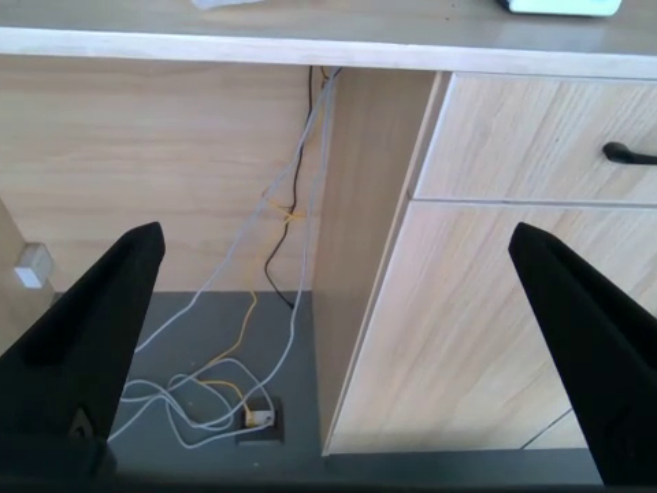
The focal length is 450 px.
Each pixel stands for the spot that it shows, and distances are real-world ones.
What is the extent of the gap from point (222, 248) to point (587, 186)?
92.6cm

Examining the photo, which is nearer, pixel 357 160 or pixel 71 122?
pixel 357 160

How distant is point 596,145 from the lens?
38.4cm

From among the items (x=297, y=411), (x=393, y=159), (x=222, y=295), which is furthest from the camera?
(x=222, y=295)

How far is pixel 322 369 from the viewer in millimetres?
1055

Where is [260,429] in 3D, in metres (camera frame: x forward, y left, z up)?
(1.093, 0.160, -0.435)

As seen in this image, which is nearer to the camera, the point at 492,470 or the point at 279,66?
the point at 279,66

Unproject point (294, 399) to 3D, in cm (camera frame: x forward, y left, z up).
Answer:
(115.0, 8.2, -38.0)

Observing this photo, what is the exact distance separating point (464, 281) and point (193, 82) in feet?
2.076

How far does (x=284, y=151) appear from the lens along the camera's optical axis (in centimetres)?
98.5

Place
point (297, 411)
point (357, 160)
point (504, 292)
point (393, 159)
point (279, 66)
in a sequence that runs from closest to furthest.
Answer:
point (393, 159) → point (504, 292) → point (357, 160) → point (279, 66) → point (297, 411)

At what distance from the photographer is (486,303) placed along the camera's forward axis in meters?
0.552

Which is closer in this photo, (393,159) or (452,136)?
(452,136)

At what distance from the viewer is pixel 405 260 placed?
1.584 feet

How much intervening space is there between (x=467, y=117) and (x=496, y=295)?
256mm

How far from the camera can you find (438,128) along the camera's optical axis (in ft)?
1.183

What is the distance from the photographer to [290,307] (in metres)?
1.303

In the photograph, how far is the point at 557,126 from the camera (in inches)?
14.47

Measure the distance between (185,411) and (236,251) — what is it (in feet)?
1.357

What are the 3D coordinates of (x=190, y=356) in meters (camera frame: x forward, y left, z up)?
(1.192, 0.357, -0.287)

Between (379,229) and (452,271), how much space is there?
91 mm

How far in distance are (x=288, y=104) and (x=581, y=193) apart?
61.2 centimetres

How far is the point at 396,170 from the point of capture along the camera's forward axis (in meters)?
0.456
